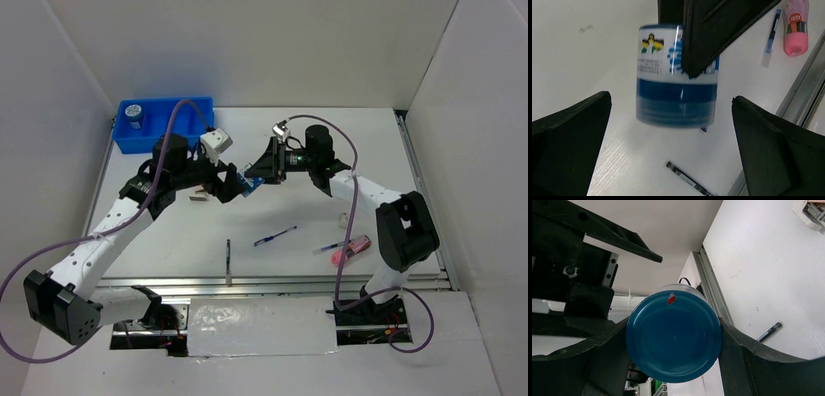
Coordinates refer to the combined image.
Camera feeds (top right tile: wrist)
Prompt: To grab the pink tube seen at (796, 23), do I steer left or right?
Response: Right.

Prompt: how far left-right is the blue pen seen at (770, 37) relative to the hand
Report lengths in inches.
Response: 7.7 inches to the right.

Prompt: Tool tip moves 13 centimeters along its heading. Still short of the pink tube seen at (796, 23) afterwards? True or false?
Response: True.

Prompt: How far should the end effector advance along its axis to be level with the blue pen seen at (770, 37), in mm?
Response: Approximately 277 millimeters.

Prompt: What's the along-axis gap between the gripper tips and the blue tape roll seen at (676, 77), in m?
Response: Approximately 0.010 meters.

